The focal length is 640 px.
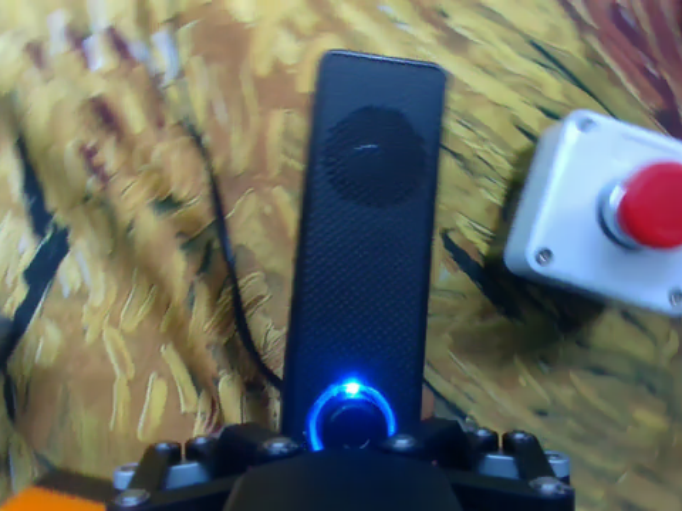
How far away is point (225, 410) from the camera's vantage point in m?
0.309

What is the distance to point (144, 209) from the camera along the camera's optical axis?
30.9 centimetres

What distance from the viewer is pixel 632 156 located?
0.858 feet

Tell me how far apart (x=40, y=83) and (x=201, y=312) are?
13.4cm

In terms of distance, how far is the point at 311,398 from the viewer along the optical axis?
265mm

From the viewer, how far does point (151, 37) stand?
0.318 metres

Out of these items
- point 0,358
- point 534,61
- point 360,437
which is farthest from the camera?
point 534,61

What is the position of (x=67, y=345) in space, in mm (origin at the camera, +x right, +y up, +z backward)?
(-131, -43, -311)

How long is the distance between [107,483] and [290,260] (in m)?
0.134

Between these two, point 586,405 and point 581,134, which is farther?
point 586,405

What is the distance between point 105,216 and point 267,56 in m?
0.112

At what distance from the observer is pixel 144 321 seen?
0.311 metres

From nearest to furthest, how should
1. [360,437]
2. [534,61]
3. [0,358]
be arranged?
[360,437], [0,358], [534,61]

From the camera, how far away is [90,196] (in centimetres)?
30.8

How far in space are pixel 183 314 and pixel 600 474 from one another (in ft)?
0.726

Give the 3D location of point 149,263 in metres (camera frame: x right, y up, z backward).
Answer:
(-0.091, -0.004, -0.309)

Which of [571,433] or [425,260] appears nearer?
[425,260]

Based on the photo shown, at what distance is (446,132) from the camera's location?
1.071 ft

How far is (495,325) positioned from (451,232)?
5.2 centimetres

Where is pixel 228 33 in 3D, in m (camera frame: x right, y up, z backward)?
(-0.056, 0.111, -0.321)

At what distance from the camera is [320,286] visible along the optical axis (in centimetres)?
26.6

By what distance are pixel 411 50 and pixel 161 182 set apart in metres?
0.142
